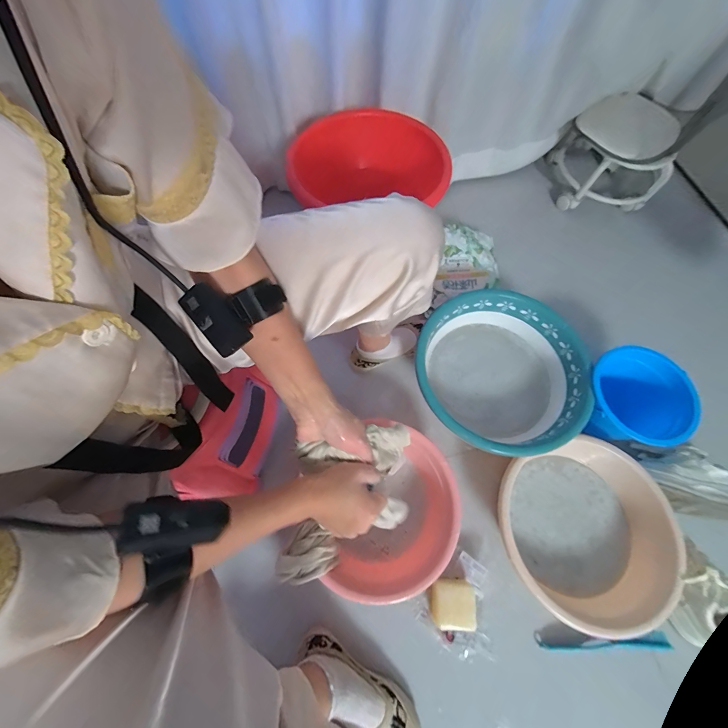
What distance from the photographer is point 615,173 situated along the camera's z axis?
3.400 feet

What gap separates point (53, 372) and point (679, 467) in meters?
0.980

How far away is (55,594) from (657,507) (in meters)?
0.868

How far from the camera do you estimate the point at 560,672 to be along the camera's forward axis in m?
0.572

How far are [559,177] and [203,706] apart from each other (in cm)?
135.7

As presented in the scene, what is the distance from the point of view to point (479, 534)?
67.5cm

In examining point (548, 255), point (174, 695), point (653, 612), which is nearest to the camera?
point (174, 695)

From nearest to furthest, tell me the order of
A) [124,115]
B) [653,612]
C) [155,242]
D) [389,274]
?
[124,115] < [155,242] < [389,274] < [653,612]

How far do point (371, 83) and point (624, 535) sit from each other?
1.148 meters

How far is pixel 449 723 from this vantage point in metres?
0.550

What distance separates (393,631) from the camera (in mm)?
596

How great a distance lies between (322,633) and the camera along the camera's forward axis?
1.896ft

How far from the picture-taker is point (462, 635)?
59.1cm

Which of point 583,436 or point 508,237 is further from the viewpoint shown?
point 508,237

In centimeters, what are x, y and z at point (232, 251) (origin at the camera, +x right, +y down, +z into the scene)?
(-12.4, -10.7, 29.6)

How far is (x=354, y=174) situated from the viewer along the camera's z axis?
0.795 metres

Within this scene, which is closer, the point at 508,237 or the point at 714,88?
the point at 714,88

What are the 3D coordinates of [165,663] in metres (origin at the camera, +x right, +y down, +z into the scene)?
(-0.148, 0.224, 0.234)

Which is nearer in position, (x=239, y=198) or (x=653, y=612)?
(x=239, y=198)

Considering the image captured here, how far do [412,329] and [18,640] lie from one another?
73.3cm

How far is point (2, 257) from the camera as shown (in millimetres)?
152

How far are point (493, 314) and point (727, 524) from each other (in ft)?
3.907

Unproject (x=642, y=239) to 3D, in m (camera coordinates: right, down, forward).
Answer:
(0.941, -0.421, 1.054)
